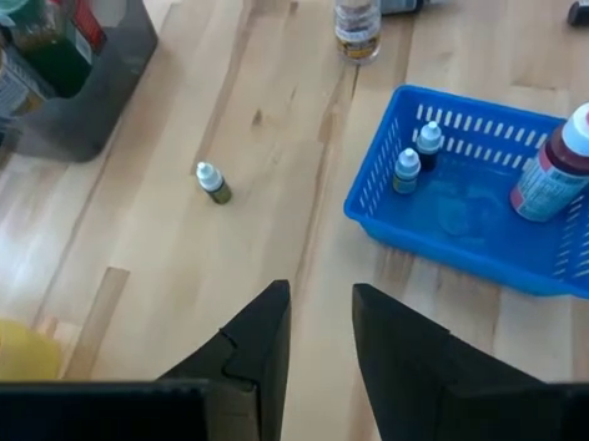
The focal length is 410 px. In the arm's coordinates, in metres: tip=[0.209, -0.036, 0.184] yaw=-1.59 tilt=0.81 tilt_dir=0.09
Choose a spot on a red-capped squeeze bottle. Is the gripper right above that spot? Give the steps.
Red-capped squeeze bottle: at (575, 156)
Where the gripper would land: (330, 376)
Gap right in the image ~ 0.141 m
Gap up in the image ~ 0.103 m
Image right, in the arm's axes = (cos(yaw), sin(yaw)) = (cos(-1.59), sin(-1.59)) = (-0.019, -1.000)
Image up, in the arm's axes = (-sin(yaw), cos(yaw)) = (1.000, -0.019)
Move = gap right * image right + gap up * image up = 0.141 * (-0.019, -1.000) + 0.103 * (1.000, -0.019) = (0.100, -0.143) m
Goal = tip + move = (0.209, -0.036) + (0.100, -0.143) = (0.309, -0.179) m
Distance to move = sqrt(0.100**2 + (-0.143)**2) = 0.174 m
Lined up (within 0.02 m)? 0.174 >= 0.02, so no
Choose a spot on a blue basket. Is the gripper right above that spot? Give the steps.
Blue basket: at (453, 223)
Where the gripper would land: (330, 376)
Gap right in the image ~ 0.098 m
Gap up in the image ~ 0.107 m
Image right, in the arm's axes = (cos(yaw), sin(yaw)) = (cos(-1.59), sin(-1.59)) = (-0.019, -1.000)
Image up, in the arm's axes = (-sin(yaw), cos(yaw)) = (1.000, -0.019)
Move = gap right * image right + gap up * image up = 0.098 * (-0.019, -1.000) + 0.107 * (1.000, -0.019) = (0.105, -0.100) m
Goal = tip + move = (0.209, -0.036) + (0.105, -0.100) = (0.314, -0.136) m
Distance to move = sqrt(0.105**2 + (-0.100)**2) = 0.145 m
Lined up (within 0.02 m)? 0.145 >= 0.02, so no
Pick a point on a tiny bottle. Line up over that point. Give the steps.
Tiny bottle: at (212, 182)
Where the gripper would land: (330, 376)
Gap right in the image ~ -0.086 m
Gap up in the image ~ 0.144 m
Image right, in the arm's axes = (cos(yaw), sin(yaw)) = (cos(-1.59), sin(-1.59)) = (-0.019, -1.000)
Image up, in the arm's axes = (-sin(yaw), cos(yaw)) = (1.000, -0.019)
Move = gap right * image right + gap up * image up = -0.086 * (-0.019, -1.000) + 0.144 * (1.000, -0.019) = (0.146, 0.083) m
Goal = tip + move = (0.209, -0.036) + (0.146, 0.083) = (0.355, 0.047) m
Distance to move = sqrt(0.146**2 + 0.083**2) = 0.168 m
Lined up to begin with (within 0.02 m)? 0.168 >= 0.02, so no
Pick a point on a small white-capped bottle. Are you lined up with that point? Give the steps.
Small white-capped bottle: at (428, 138)
Where the gripper would land: (330, 376)
Gap right in the image ~ 0.078 m
Gap up in the image ~ 0.154 m
Image right, in the arm's axes = (cos(yaw), sin(yaw)) = (cos(-1.59), sin(-1.59)) = (-0.019, -1.000)
Image up, in the arm's axes = (-sin(yaw), cos(yaw)) = (1.000, -0.019)
Move = gap right * image right + gap up * image up = 0.078 * (-0.019, -1.000) + 0.154 * (1.000, -0.019) = (0.153, -0.081) m
Goal = tip + move = (0.209, -0.036) + (0.153, -0.081) = (0.362, -0.117) m
Distance to move = sqrt(0.153**2 + (-0.081)**2) = 0.173 m
Lined up (within 0.02 m)? 0.173 >= 0.02, so no
